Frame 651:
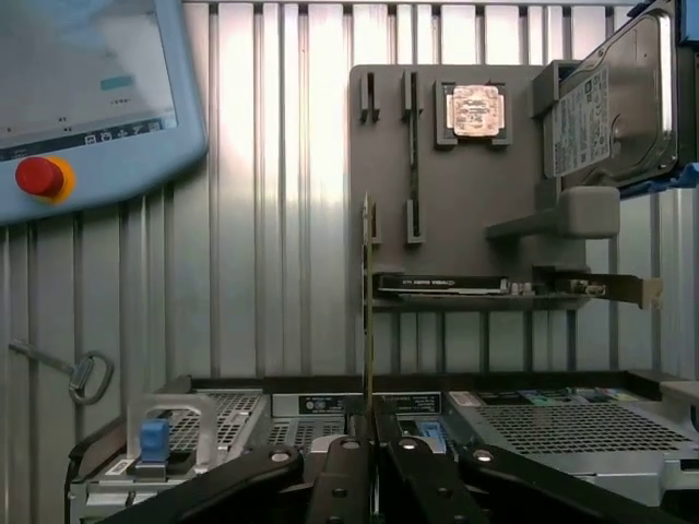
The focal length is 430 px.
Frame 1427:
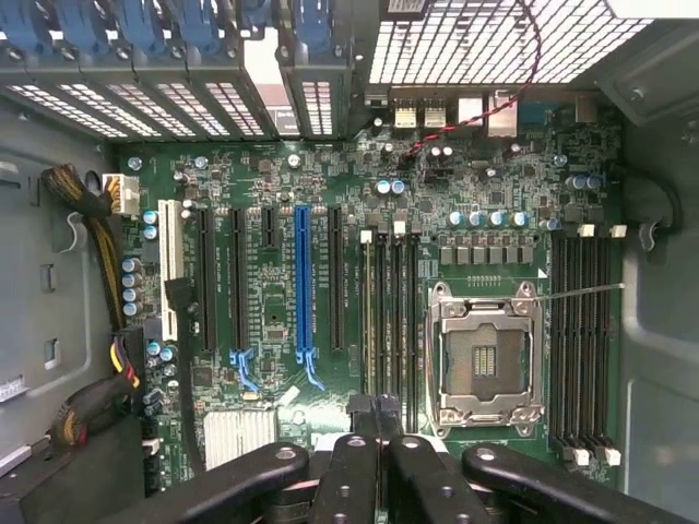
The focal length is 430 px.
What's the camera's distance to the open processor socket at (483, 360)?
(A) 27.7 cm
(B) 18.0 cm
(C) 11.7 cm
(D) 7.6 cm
A
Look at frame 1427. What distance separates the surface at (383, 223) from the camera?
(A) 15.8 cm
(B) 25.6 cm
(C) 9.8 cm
B
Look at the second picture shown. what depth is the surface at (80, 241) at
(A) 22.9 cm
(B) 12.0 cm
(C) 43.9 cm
A
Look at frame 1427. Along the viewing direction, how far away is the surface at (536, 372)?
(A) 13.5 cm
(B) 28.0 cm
B
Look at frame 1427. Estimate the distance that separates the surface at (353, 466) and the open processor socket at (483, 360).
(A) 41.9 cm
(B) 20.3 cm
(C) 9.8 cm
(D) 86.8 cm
B
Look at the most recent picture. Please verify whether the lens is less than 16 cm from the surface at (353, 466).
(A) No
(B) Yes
B
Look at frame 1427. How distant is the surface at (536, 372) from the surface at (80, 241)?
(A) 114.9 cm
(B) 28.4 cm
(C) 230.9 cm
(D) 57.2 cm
B
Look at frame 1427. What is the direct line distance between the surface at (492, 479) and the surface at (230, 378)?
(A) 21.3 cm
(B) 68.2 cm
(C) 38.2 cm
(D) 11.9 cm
A
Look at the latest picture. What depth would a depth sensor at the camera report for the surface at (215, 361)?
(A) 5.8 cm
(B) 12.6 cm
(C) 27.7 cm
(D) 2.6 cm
C
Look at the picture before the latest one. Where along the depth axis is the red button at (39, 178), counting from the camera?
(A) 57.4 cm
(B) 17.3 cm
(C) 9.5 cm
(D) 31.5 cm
D
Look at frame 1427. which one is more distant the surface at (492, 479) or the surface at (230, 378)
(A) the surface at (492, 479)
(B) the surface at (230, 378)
B
